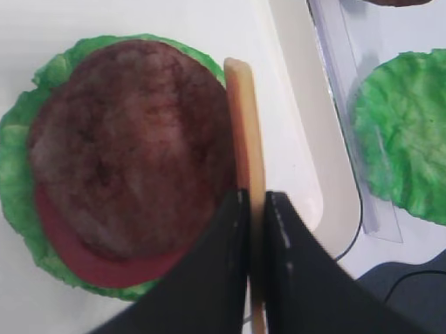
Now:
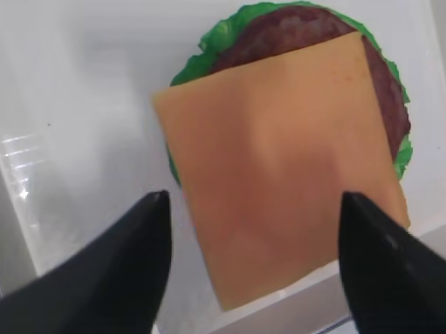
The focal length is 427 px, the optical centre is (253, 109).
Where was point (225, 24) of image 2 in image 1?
[63, 58]
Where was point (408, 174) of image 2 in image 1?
hidden
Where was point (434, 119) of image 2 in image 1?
[288, 140]
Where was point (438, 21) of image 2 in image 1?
[285, 50]
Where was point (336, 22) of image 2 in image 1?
[177, 55]
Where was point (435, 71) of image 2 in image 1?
[287, 95]
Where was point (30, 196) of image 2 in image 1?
out of view
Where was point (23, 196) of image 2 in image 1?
out of view
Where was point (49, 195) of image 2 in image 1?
out of view
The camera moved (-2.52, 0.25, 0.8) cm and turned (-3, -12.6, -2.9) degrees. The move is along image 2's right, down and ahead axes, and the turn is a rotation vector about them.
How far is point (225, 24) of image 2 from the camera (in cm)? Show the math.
In image 1: (63, 58)
Lens distortion: small
With the camera's turn undone = (63, 58) rotated by (3, 12.6, 2.9) degrees = (169, 33)
Disparity in x = 169 − 225 = -56 px
Pixels from centre = 169 − 253 = -84 px
Depth = (focal length × move right − pixels from centre × move ahead) / disparity = (427 × (-2.52) − (-84) × 0.8) / (-56) = (-1076.04 − (-67.2)) / (-56) = -1008.84 / (-56) = 18.0 cm
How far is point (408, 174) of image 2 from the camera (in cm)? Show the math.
In image 1: hidden, so can't triangulate
Estimated depth ≈ 24.3 cm
